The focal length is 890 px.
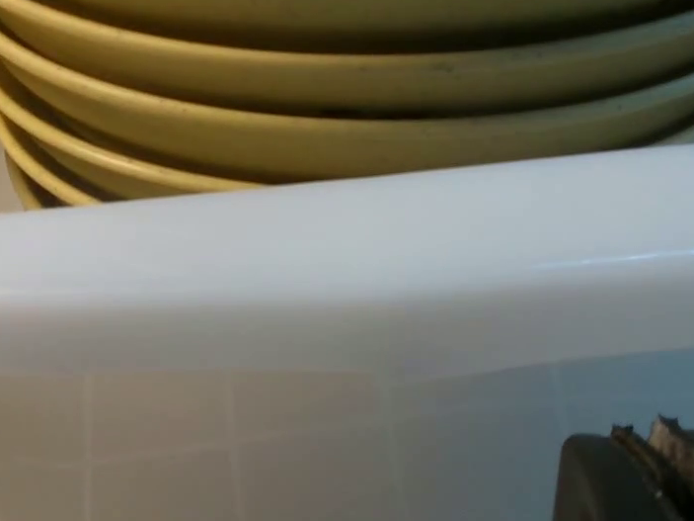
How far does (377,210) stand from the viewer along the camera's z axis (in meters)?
0.134

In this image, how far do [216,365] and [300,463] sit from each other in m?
0.071

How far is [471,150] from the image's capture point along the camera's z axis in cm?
16.1

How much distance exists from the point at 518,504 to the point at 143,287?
116mm

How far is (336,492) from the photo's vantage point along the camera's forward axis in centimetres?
19.8

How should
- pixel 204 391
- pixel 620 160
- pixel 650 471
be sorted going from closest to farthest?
1. pixel 650 471
2. pixel 620 160
3. pixel 204 391

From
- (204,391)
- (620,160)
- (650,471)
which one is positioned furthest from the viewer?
(204,391)

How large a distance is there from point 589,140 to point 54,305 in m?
0.102

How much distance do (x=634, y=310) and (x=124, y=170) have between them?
9.7 centimetres

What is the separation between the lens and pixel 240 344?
124 millimetres

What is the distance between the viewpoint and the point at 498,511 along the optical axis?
0.673ft

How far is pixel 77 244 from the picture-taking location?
13.3 cm

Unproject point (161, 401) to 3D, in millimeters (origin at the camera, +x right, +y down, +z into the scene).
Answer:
(-37, 28, 175)

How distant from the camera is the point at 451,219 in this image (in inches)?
5.17

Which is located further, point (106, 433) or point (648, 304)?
point (106, 433)

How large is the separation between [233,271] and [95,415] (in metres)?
0.069

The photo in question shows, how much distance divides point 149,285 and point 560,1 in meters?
0.083

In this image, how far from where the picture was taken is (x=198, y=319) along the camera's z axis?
0.123 meters

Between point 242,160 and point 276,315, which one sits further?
point 242,160

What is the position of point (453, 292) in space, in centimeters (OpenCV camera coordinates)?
(1.4, 0.4, 12.2)

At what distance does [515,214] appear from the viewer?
0.430 feet

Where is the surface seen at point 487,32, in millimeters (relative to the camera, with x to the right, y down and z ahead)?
(24, -39, 153)
